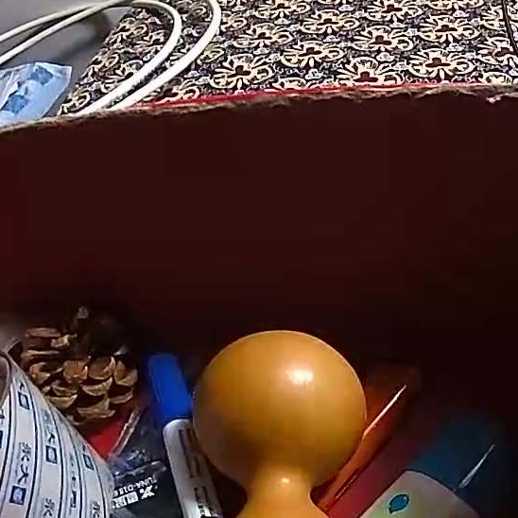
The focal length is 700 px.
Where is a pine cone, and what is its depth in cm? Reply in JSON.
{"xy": [79, 367], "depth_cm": 26.5}
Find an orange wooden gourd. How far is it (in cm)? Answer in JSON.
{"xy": [279, 405], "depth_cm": 21.7}
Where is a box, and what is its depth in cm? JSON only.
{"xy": [436, 231], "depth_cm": 23.9}
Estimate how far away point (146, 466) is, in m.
0.26
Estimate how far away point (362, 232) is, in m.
0.24
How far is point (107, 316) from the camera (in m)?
0.28
